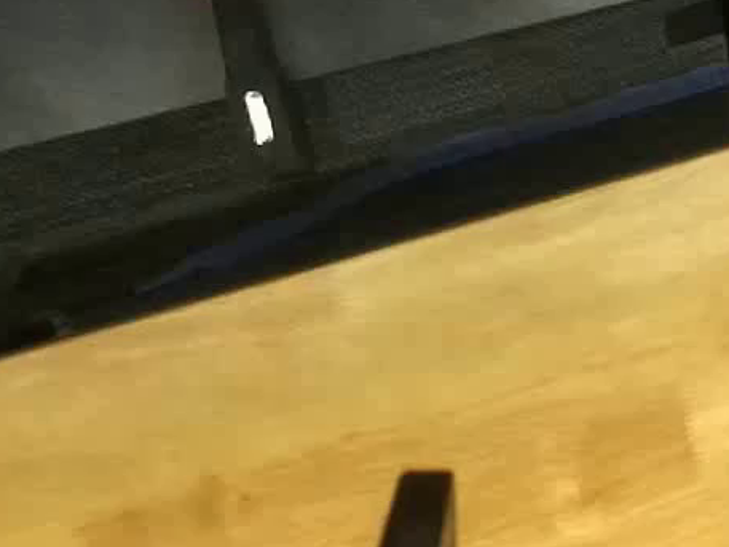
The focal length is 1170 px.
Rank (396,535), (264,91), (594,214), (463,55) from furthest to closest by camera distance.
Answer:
1. (463,55)
2. (594,214)
3. (264,91)
4. (396,535)

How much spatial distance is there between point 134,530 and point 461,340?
164mm

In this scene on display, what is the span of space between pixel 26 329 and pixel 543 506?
94.6 centimetres

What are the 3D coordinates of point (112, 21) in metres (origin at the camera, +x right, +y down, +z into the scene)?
(-0.095, -0.097, 0.491)

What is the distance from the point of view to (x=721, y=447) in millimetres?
511

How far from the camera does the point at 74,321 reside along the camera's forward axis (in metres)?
1.346

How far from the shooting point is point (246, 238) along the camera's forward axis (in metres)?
1.327

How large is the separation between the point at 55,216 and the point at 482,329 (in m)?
0.907

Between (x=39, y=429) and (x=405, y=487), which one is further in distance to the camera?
(x=39, y=429)

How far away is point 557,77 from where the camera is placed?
1.263 metres

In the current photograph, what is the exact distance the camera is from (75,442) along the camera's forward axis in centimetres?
51.8

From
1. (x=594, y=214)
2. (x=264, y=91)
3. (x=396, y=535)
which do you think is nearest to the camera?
(x=396, y=535)

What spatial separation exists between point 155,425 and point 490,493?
0.147 m

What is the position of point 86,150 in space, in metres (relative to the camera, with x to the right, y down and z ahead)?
(-0.286, -0.126, 1.319)

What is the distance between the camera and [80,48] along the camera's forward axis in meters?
0.492

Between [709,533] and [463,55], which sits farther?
[463,55]

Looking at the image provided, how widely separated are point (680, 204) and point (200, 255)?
35.00 inches

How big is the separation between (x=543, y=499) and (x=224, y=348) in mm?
154

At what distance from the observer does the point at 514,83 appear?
126.4 cm

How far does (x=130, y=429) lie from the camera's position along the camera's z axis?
517 mm

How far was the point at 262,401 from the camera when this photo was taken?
514mm

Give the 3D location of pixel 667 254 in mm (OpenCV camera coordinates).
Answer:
(132, -9, 502)

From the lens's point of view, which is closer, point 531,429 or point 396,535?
point 396,535
